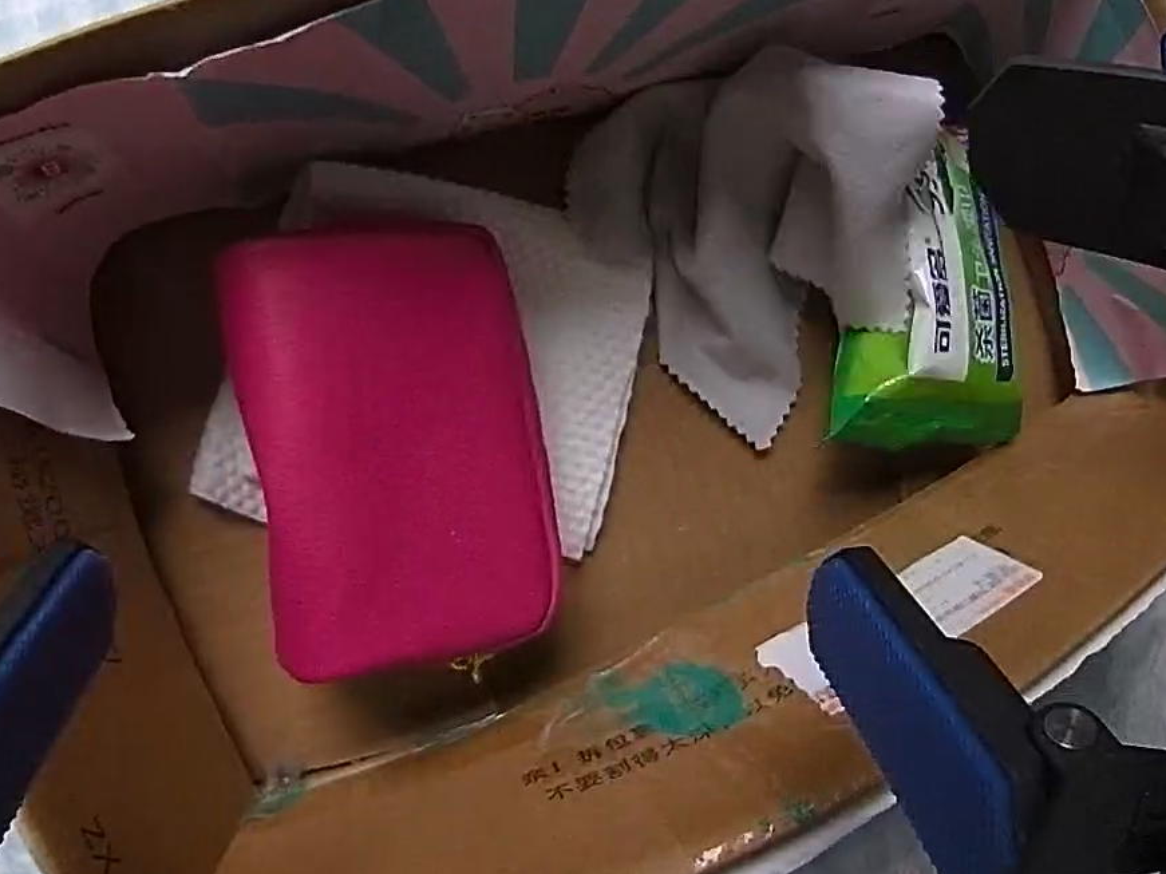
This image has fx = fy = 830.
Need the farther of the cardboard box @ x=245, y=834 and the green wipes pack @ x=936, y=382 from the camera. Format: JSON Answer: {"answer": "green wipes pack"}
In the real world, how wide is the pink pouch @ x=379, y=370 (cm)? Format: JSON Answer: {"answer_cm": 6.2}
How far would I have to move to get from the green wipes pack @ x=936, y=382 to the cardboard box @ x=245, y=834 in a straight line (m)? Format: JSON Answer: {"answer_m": 0.206}
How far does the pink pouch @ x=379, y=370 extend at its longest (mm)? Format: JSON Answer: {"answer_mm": 95}
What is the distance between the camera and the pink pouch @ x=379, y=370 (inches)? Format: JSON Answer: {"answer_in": 6.7}
